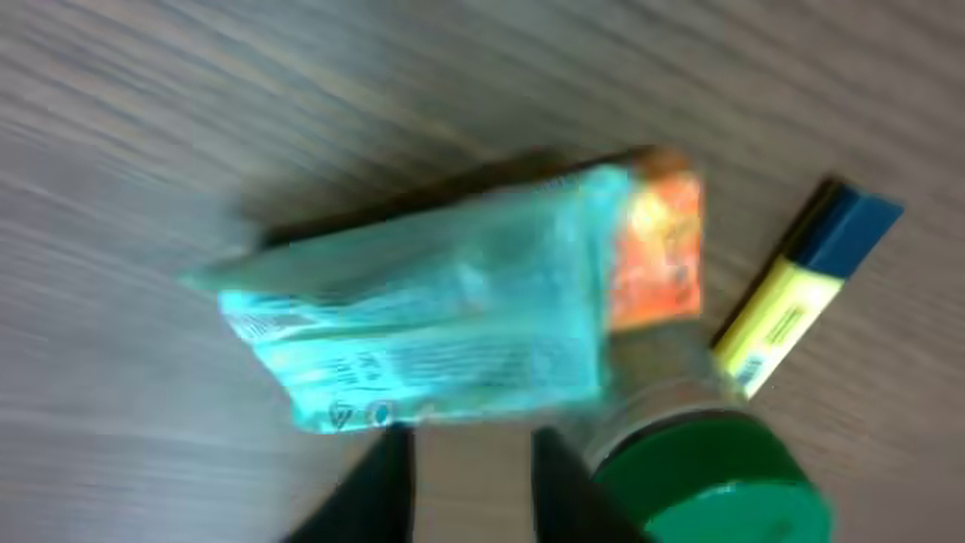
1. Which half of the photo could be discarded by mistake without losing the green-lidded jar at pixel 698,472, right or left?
left
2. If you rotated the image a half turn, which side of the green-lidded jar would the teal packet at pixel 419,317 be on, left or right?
right
